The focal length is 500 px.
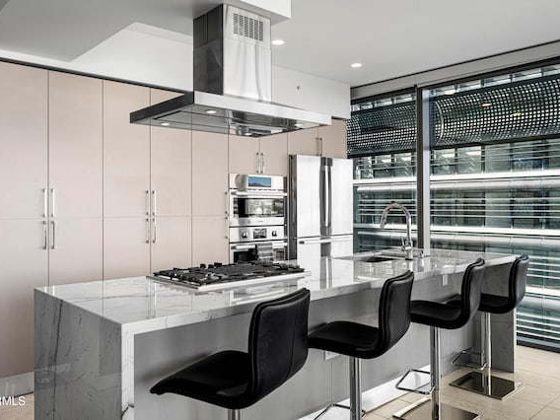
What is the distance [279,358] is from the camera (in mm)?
1887

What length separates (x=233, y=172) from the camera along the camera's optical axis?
4766 mm

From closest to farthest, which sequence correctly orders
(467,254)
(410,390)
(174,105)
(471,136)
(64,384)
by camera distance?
(64,384) < (174,105) < (410,390) < (467,254) < (471,136)

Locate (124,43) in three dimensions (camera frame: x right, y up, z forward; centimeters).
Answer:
(-125, 134, 398)

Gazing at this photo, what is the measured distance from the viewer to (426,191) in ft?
17.7

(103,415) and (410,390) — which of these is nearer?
(103,415)

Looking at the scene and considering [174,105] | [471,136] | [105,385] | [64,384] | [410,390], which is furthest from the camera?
[471,136]

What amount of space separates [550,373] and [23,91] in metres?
4.53

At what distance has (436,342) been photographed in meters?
3.25

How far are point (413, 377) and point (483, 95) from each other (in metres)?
2.95

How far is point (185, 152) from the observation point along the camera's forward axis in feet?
14.5

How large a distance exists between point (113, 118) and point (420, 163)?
3209 millimetres

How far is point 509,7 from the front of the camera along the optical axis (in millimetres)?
3614

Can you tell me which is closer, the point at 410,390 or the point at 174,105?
the point at 174,105

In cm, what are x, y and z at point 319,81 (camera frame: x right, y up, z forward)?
(44, 143, 554)

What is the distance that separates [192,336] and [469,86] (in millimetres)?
4092

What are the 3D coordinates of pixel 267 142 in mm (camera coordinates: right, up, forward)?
(-127, 691, 5081)

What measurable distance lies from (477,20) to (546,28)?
2.20 ft

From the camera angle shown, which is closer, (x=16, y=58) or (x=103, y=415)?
(x=103, y=415)

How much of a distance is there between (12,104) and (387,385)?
3271 millimetres

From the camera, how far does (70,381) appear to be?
210 cm

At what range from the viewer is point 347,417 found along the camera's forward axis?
299cm

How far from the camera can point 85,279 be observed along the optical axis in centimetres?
381
